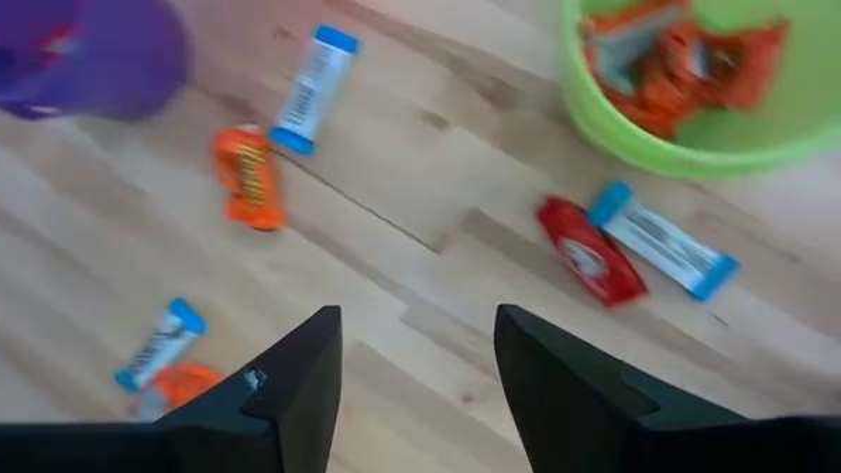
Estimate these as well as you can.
In the camera view, which horizontal direction from the gripper is the green cup at column 686, row 71 in?
(A) left
(B) right
Answer:
B
On the screen, to get to the green cup at column 686, row 71, which vertical direction does the blue bar at column 656, row 240 need to take?
(A) down
(B) up
Answer:
B
What camera-frame translation would place the red sweet at column 587, row 252 exactly where the green cup at column 686, row 71 is (left/right, up/down, forward/back)?
(A) right by 3.7 cm, then up by 10.2 cm, then back by 4.4 cm
(B) left by 3.7 cm, then down by 10.2 cm, then back by 4.4 cm
(C) left by 3.7 cm, then up by 10.2 cm, then back by 4.4 cm
(D) right by 3.7 cm, then down by 10.2 cm, then back by 4.4 cm
Answer:
A
Tell me if the gripper is on the right or left side of the blue bar at column 656, row 240 as shown in the photo.
(A) right
(B) left
Answer:
B
